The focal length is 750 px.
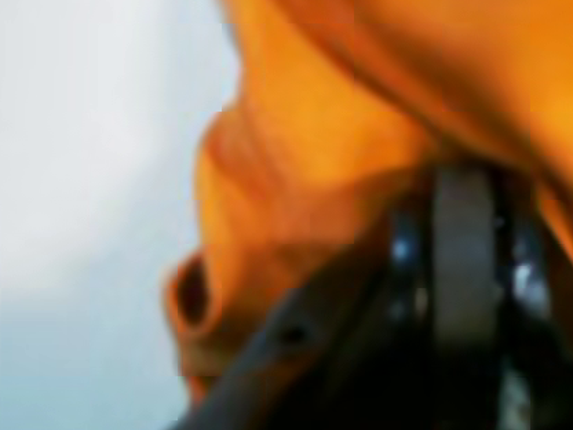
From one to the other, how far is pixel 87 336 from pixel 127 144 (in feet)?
0.097

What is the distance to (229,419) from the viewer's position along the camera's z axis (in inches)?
2.93

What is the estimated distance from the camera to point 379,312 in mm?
91

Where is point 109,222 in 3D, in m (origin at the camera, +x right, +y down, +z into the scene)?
(-0.024, 0.001, 0.116)

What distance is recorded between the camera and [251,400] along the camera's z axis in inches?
3.03

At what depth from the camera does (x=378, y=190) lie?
0.112m

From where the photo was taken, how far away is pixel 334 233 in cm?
11.2

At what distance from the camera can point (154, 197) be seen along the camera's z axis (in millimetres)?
116

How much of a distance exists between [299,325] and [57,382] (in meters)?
0.049

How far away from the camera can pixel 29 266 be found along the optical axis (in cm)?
11.8

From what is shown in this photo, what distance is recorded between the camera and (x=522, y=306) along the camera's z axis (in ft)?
0.295

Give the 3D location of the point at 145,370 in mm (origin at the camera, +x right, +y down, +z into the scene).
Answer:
(-21, 24, 121)

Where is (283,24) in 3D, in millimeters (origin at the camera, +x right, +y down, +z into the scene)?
(0, -26, 108)

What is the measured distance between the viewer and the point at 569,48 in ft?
0.338
